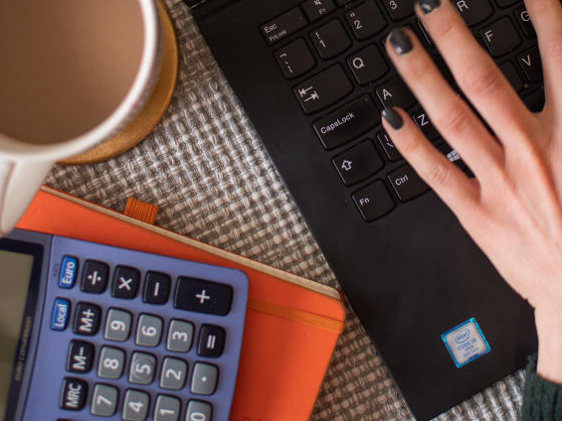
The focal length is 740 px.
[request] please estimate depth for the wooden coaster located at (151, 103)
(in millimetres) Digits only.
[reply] 342
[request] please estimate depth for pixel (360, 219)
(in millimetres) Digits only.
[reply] 328
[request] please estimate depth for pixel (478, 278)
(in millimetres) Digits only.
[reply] 332
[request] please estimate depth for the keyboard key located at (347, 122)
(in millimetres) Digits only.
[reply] 328
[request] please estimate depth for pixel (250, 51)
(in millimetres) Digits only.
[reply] 331
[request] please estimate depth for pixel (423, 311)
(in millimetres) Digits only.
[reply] 328
